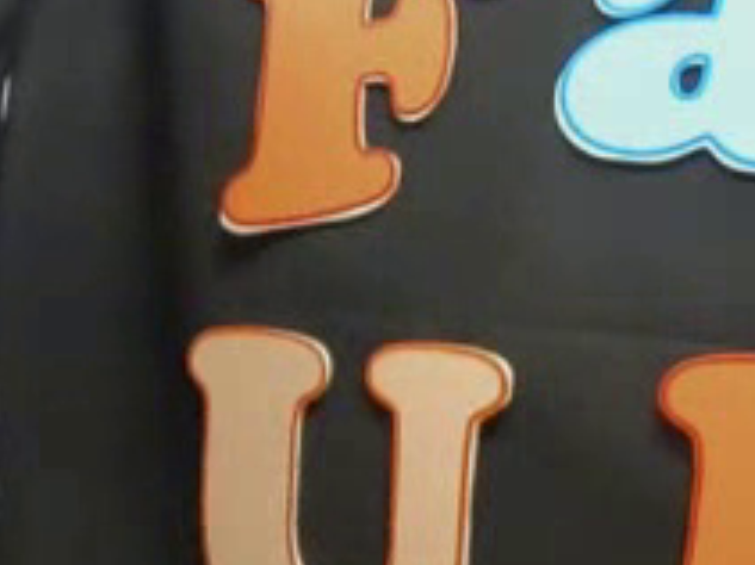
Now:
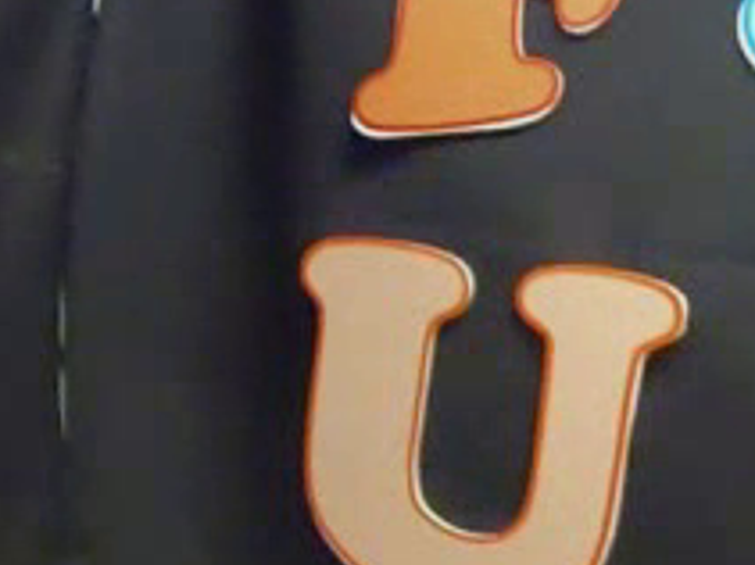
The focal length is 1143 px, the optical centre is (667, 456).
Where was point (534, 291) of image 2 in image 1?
[381, 369]
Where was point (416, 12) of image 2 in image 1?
[272, 111]
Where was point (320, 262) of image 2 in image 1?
[202, 352]
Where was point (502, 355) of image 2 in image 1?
[358, 431]
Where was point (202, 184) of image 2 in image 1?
[107, 281]
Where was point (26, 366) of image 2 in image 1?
out of view
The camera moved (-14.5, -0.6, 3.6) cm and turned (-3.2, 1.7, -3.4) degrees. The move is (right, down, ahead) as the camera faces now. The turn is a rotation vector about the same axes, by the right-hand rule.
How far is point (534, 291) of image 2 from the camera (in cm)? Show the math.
Match in image 1: (381, 369)
Lens distortion: too large to triangulate
Estimated depth: about 82.8 cm
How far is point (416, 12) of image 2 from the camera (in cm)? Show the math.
Match in image 1: (272, 111)
Lens distortion: too large to triangulate
Estimated depth: about 85.6 cm
